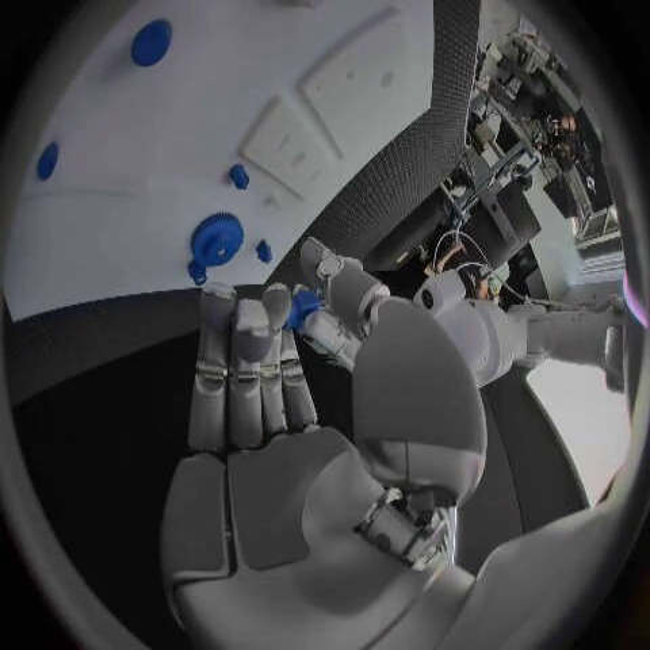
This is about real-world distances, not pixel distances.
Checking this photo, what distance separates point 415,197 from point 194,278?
0.563 metres

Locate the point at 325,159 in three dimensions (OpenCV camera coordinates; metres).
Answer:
(0.007, -0.152, 0.178)

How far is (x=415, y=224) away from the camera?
1140 mm

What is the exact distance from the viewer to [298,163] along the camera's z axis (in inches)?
6.36

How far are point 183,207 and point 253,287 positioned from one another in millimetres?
216

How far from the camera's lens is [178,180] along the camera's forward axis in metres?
0.102

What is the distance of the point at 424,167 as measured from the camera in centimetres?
32.2

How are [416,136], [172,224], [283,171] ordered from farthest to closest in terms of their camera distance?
[416,136], [283,171], [172,224]

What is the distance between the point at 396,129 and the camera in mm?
187

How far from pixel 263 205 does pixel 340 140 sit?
0.351 feet

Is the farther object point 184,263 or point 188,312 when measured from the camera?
point 188,312

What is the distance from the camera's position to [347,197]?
0.281m

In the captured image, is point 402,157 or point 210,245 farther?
point 402,157

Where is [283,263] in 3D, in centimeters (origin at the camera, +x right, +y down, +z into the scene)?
(-7.0, -9.4, 34.0)

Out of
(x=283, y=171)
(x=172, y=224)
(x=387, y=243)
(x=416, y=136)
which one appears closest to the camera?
(x=172, y=224)

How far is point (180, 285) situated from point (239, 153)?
0.150 metres

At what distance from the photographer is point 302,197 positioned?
8.27 inches

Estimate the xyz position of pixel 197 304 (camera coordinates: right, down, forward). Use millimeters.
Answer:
(-195, -26, 252)

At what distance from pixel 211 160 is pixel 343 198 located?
21.9 centimetres

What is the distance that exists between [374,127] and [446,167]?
1.264 ft

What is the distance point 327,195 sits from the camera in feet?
0.806

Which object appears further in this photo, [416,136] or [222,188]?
[416,136]

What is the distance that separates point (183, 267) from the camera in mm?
175
